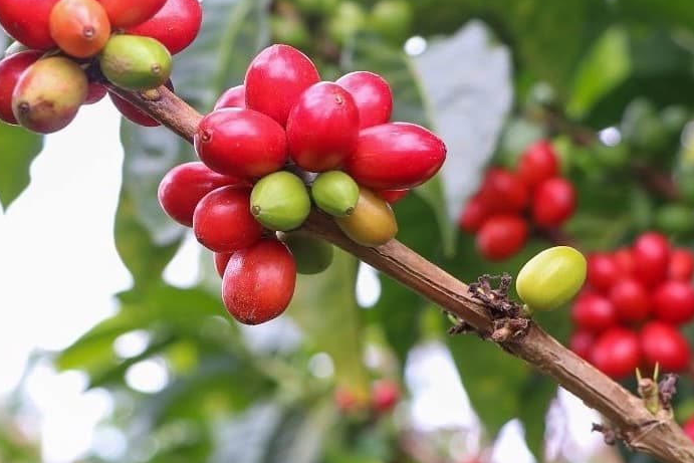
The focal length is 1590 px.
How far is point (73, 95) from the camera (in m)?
0.264
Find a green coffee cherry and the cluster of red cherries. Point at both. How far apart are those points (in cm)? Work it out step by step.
Green coffee cherry: pixel (136, 62), depth ~ 26.3 cm
Cluster of red cherries: pixel (292, 175), depth ~ 27.4 cm
Offset across the image ~ 3.1 cm
Depth offset = 27.4 - 26.3 = 1.1 cm
Straight-line distance = sqrt(offset across the image**2 + depth offset**2) = sqrt(3.1**2 + 1.1**2) = 3.3 cm
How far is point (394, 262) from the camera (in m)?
0.269
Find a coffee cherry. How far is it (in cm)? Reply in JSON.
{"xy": [395, 156], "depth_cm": 27.3}
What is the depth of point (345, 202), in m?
0.265
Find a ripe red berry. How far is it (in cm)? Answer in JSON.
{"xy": [241, 143], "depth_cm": 26.7}
